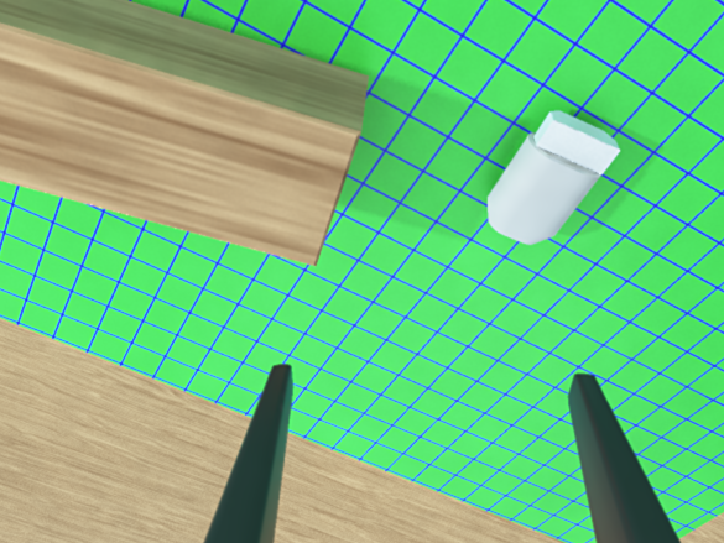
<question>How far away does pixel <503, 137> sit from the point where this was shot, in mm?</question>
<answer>209 millimeters</answer>
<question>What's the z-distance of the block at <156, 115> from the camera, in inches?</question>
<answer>6.8 inches</answer>
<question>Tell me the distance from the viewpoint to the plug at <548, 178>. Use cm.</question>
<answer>19.9 centimeters</answer>
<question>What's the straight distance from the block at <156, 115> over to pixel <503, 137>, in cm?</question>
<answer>9.9 centimeters</answer>
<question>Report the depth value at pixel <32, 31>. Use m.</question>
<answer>0.162 meters</answer>
